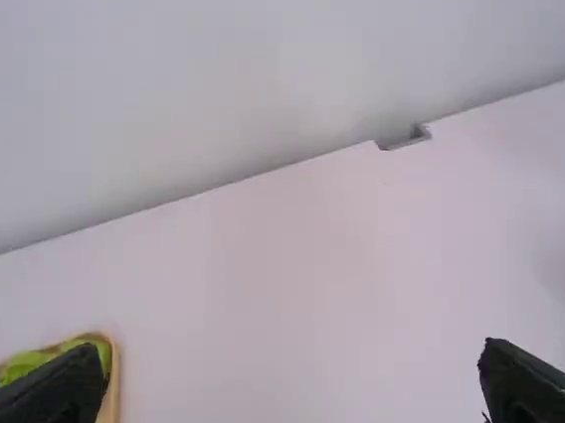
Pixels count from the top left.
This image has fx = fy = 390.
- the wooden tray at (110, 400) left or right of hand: left
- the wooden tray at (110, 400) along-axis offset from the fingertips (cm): 15.1
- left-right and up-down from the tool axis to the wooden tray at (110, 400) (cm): left 15.0, down 20.2
